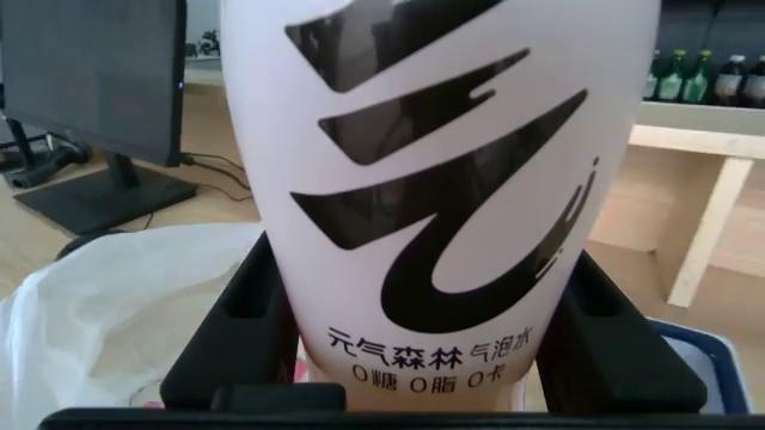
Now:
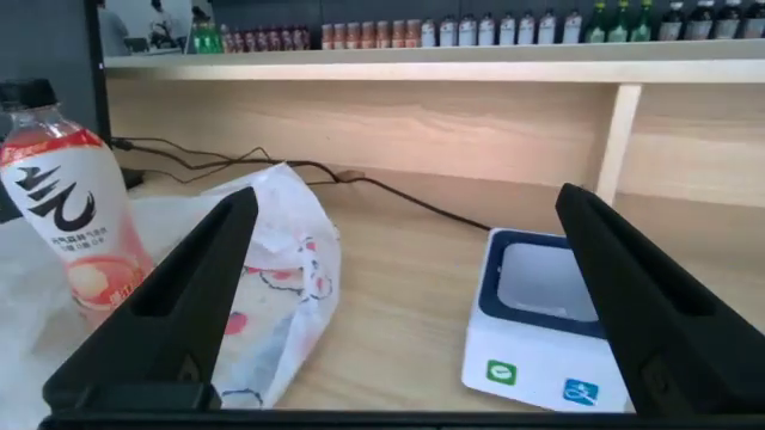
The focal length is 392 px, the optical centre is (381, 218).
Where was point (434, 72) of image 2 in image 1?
hidden
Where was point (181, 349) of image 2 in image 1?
on the gripper
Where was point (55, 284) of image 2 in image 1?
[123, 308]
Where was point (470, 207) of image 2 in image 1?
hidden
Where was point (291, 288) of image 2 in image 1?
hidden
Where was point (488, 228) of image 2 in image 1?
hidden
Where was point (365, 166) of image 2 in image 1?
hidden
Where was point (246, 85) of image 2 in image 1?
hidden
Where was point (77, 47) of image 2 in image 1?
[163, 64]
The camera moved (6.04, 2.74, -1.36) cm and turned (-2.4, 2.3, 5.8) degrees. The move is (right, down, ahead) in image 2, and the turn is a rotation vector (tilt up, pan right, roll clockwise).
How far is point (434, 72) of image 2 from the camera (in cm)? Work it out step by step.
Same point in image 1: hidden, so can't triangulate
Depth by eye ≈ 41.4 cm
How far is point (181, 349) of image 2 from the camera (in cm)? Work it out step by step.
Same point in image 1: it moves with the camera, so can't triangulate
Depth by eye ≈ 7.3 cm
